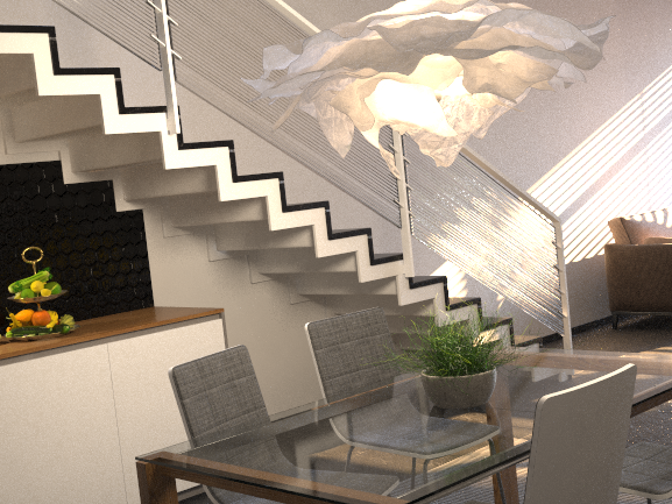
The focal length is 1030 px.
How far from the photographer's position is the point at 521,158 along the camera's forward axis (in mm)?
8041

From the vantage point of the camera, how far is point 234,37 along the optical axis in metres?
4.78

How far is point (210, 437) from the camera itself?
3.17 m

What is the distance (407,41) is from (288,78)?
52 cm

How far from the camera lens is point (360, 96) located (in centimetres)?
299

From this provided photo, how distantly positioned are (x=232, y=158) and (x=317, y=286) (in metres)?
1.54

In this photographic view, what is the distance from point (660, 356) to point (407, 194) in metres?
2.16

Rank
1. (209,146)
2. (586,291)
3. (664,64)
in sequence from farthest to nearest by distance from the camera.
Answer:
(664,64) > (586,291) > (209,146)

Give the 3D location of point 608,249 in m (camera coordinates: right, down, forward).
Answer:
(2.18, -0.02, 8.46)

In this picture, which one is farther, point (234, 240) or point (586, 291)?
point (586, 291)

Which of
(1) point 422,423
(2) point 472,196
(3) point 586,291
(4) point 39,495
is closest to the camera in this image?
(1) point 422,423

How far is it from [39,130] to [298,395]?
2402 mm

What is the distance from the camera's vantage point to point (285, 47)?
2.95m

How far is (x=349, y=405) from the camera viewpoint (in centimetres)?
343

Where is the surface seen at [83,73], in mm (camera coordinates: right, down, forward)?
(-1051, -741, 4247)

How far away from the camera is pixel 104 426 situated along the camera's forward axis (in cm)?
461

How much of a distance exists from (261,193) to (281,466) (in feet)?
7.72

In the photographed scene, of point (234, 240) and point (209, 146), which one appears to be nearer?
point (209, 146)

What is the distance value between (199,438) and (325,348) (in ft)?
3.26

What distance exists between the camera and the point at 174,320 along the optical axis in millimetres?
4905

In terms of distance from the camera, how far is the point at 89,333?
4666 millimetres

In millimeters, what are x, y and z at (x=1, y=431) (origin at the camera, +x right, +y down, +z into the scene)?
(-1408, 756, 4249)
